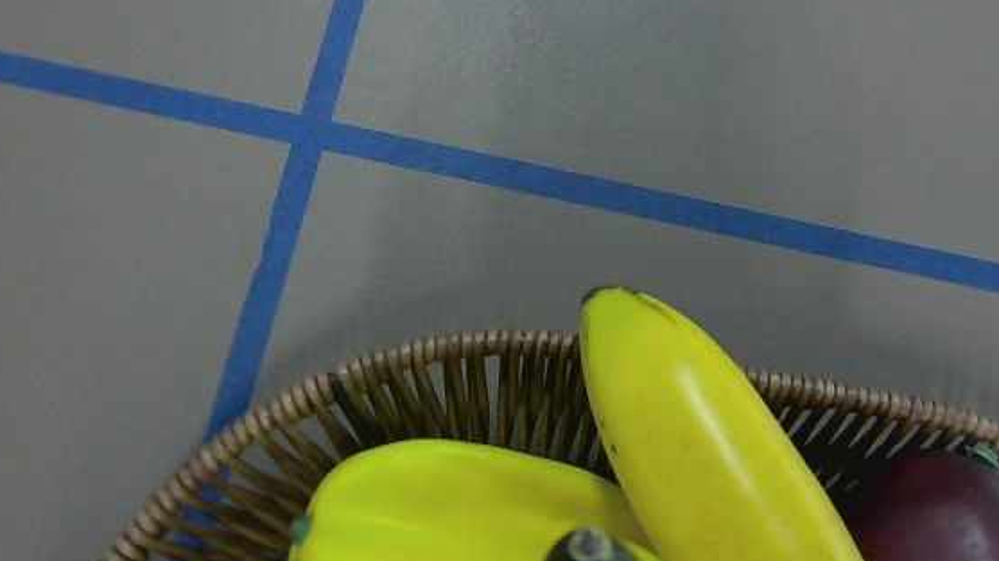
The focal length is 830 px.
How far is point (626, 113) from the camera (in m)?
0.279
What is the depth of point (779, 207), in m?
0.277
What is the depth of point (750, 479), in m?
0.169
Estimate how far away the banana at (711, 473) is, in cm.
17.8
